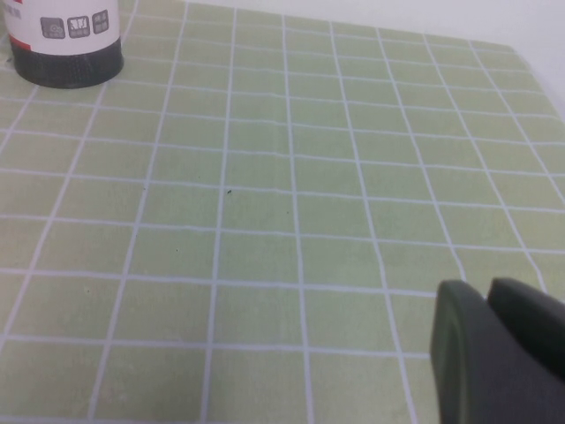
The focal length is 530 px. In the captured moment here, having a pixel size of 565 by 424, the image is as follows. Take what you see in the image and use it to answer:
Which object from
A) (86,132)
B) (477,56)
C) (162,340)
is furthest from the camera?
(477,56)

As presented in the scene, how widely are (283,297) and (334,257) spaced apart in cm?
4.6

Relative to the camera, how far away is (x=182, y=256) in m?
0.31

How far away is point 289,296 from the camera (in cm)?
29.6

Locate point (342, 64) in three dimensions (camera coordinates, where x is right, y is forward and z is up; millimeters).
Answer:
(60, 526, 155)

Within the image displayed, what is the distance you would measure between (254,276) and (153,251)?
0.06 meters

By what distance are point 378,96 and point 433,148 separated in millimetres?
84

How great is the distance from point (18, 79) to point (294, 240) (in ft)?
0.89

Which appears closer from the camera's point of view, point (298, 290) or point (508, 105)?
point (298, 290)

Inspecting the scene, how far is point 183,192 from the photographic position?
353mm

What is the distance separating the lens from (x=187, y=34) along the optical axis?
0.53 metres

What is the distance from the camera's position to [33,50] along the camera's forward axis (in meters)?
0.41

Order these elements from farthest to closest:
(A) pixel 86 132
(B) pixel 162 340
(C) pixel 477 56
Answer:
1. (C) pixel 477 56
2. (A) pixel 86 132
3. (B) pixel 162 340

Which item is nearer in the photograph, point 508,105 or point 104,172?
point 104,172

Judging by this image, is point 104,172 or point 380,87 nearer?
point 104,172

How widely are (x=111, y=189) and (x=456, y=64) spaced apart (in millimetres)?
387

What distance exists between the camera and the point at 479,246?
34.8 cm

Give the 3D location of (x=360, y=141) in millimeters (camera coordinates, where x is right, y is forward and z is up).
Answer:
(63, 427, 65)

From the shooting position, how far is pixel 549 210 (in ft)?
1.28

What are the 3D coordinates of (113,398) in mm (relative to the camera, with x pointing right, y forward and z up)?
(-74, 239, -78)

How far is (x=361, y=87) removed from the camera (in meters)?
0.49

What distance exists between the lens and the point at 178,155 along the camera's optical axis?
0.38m

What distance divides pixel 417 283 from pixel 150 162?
196 millimetres
